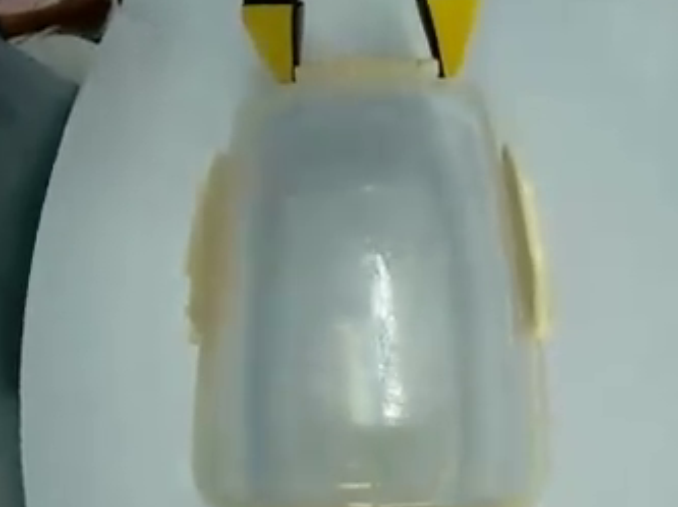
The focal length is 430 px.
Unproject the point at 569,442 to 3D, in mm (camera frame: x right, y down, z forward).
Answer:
(118, 93, 180)

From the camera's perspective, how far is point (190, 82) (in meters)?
0.304

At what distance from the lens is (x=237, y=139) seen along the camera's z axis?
0.873 ft

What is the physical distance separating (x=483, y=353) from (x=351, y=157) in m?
0.115

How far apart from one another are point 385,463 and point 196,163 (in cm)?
21.4

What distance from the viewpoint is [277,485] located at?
0.479 feet

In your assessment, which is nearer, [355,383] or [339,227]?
[355,383]

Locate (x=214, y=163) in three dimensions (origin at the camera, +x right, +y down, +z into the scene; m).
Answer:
(-0.079, -0.059, 0.264)

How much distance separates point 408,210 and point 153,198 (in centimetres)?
16.2

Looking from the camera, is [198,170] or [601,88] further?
[601,88]

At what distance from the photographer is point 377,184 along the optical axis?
0.206 meters

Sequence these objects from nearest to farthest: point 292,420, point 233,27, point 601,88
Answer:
1. point 292,420
2. point 601,88
3. point 233,27

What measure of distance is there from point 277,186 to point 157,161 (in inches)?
4.40

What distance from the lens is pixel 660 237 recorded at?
230mm

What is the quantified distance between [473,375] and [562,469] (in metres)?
0.085

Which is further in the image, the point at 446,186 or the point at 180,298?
the point at 180,298

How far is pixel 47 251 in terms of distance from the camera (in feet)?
0.813

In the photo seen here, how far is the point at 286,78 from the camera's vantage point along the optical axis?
178 mm

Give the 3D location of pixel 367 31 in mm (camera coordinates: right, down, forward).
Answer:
(20, -184, 319)

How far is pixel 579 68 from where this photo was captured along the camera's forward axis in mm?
303

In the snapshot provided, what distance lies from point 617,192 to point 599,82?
12.2 centimetres

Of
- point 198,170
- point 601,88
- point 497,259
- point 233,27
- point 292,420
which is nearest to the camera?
point 292,420

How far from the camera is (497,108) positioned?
27.6cm
